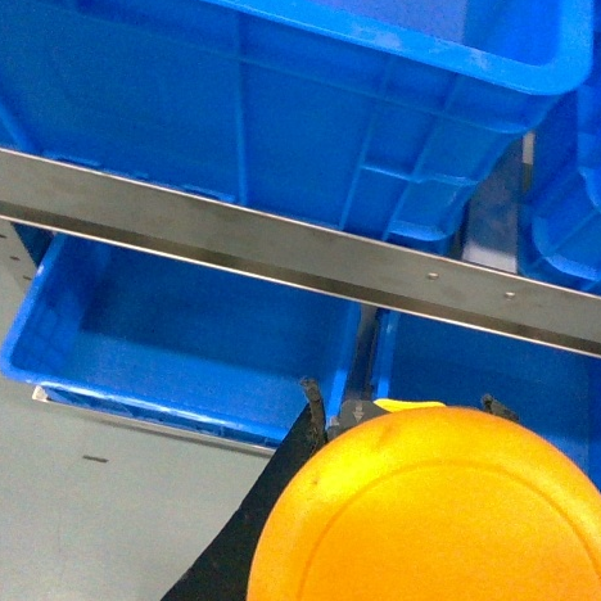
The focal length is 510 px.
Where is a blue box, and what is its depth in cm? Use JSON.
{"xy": [191, 370], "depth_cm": 79.2}
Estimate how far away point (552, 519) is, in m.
0.061
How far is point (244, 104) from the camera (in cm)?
23.7
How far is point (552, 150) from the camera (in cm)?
33.5
